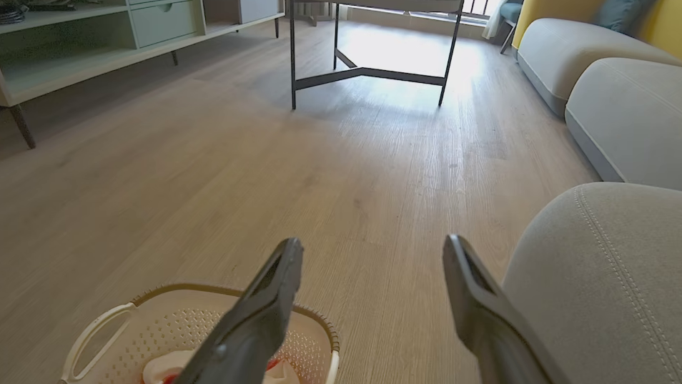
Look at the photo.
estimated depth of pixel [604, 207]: 15.7 in.
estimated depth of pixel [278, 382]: 20.0 in.
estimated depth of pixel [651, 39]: 68.1 in.
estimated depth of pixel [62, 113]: 54.1 in.
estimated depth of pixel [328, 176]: 42.8 in.
